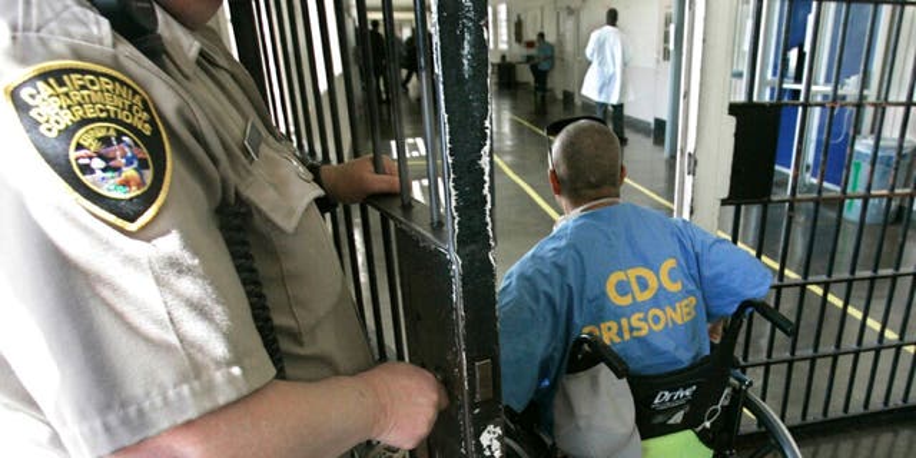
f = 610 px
Question: Quick check: width of the shirt pocket?
Answer: 14.6 cm

